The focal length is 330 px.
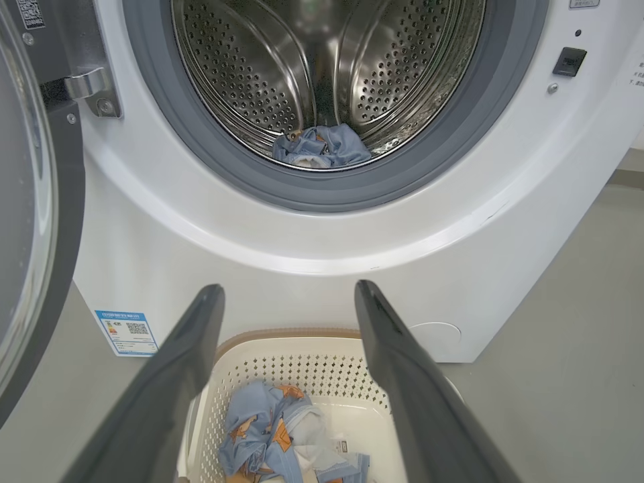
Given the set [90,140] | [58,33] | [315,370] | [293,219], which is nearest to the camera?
[58,33]

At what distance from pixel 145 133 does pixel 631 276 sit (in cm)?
103.3

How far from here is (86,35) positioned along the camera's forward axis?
21.8 cm

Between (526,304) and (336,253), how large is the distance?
502mm

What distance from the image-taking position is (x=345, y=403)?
49.2 cm

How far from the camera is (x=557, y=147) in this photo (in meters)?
0.313

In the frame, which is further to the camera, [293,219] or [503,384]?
[503,384]

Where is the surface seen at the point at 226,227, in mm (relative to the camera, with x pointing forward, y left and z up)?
(353, 104, 14)

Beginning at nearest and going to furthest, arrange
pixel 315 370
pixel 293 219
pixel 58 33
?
1. pixel 58 33
2. pixel 293 219
3. pixel 315 370

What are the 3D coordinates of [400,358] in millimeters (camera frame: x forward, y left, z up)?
(80, -18, -28)

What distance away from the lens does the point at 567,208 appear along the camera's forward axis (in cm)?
35.4

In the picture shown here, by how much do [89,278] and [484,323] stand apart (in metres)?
0.519

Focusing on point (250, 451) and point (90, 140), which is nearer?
point (90, 140)

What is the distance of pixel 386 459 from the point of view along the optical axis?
1.450 feet

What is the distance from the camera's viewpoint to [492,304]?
45.4 cm

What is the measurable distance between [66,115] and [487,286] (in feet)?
1.520

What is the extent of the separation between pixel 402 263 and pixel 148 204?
279mm

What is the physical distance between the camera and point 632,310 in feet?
2.328

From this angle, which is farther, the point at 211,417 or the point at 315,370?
the point at 315,370

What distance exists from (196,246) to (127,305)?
147mm

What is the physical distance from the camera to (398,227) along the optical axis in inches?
14.77

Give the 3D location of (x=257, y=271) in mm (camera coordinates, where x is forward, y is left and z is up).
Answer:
(377, 74, -35)

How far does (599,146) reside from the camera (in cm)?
30.8
